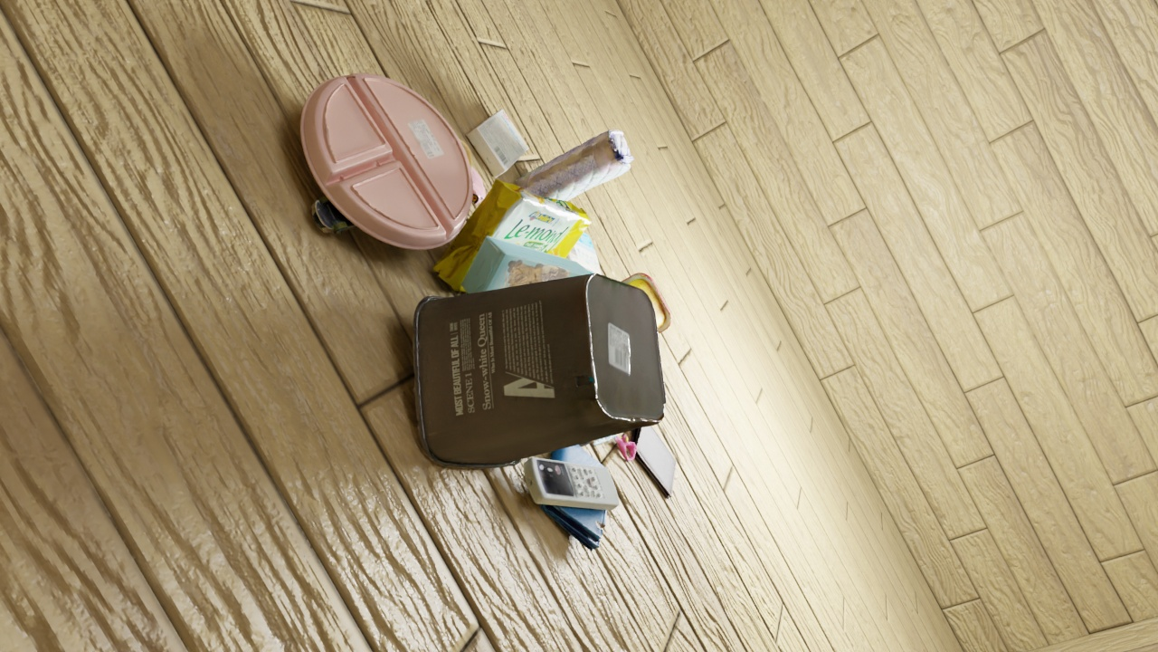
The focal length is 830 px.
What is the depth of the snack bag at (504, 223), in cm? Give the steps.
Edges: (528, 193), (458, 291)
Physical size across the view ≈ 16.7 cm
Size in the image = sqrt((528 - 458)^2 + (291 - 193)^2) = 120 px
Distance = focal length * physical size / size in the image = 830 * 16.7 / 120 = 115.5 cm
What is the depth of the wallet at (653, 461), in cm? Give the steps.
Edges: (644, 427), (667, 496)
Physical size across the view ≈ 12.3 cm
Size in the image = sqrt((667 - 644)^2 + (496 - 427)^2) = 73 px
Distance = focal length * physical size / size in the image = 830 * 12.3 / 73 = 139.8 cm
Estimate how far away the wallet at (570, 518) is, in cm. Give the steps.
Edges: (562, 448), (591, 549)
Physical size across the view ≈ 14.0 cm
Size in the image = sqrt((591 - 562)^2 + (549 - 448)^2) = 105 px
Distance = focal length * physical size / size in the image = 830 * 14.0 / 105 = 110.7 cm
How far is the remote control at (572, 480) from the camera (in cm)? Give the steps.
Edges: (525, 480), (616, 487)
Physical size across the view ≈ 11.6 cm
Size in the image = sqrt((616 - 525)^2 + (487 - 480)^2) = 91 px
Distance = focal length * physical size / size in the image = 830 * 11.6 / 91 = 105.8 cm
